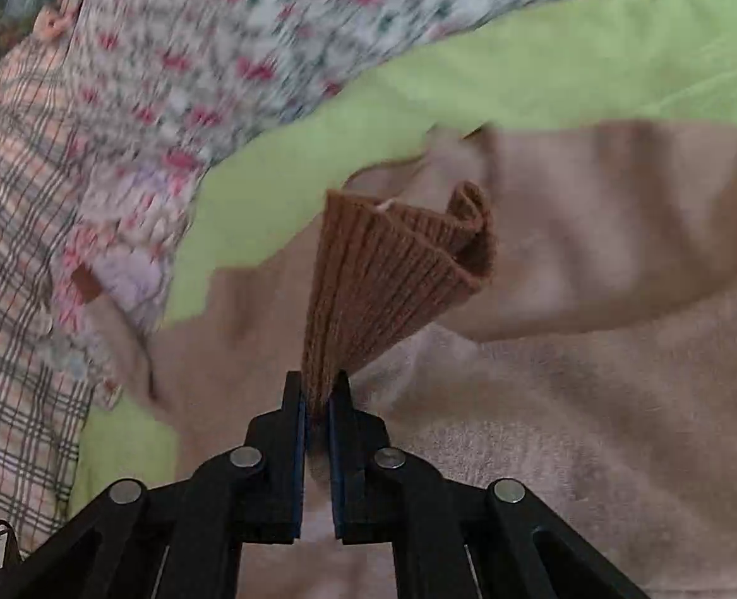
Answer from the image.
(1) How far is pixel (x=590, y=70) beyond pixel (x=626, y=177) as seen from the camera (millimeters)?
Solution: Estimated 30 mm.
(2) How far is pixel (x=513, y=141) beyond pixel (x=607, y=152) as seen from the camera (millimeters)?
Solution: Estimated 33 mm.
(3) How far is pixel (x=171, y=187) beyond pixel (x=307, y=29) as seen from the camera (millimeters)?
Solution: Estimated 231 mm.
